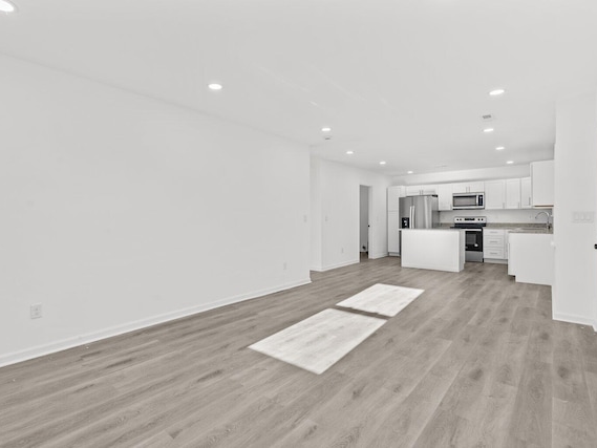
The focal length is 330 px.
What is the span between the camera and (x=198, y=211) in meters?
4.08

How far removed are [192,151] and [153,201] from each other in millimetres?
820

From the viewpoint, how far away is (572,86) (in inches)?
136

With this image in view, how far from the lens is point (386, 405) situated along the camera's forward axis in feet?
6.90

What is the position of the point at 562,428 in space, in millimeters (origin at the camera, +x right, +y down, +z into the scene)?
(1482, 1151, 1916)

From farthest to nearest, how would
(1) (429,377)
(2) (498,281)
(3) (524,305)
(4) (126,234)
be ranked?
(2) (498,281) > (3) (524,305) > (4) (126,234) > (1) (429,377)

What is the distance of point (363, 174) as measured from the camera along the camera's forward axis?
8.89m

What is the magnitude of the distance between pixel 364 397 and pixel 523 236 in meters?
5.35

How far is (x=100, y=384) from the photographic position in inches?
90.9

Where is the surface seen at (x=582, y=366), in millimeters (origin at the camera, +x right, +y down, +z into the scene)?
(2247, 1132, 2708)

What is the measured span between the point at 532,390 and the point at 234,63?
3366 millimetres

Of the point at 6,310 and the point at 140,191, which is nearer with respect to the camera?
the point at 6,310

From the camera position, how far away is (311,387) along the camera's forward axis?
231cm

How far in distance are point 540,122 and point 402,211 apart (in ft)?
16.4

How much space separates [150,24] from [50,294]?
242 cm

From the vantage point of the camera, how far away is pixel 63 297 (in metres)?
2.90

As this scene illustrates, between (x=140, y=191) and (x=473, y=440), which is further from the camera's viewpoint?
(x=140, y=191)

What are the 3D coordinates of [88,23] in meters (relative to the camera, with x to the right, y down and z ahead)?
(-1.46, -1.39, 2.20)

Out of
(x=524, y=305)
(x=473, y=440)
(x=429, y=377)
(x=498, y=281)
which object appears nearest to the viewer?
(x=473, y=440)

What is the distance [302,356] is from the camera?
281cm

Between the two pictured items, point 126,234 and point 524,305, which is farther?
point 524,305

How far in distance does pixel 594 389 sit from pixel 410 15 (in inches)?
111

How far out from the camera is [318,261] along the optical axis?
7166 millimetres
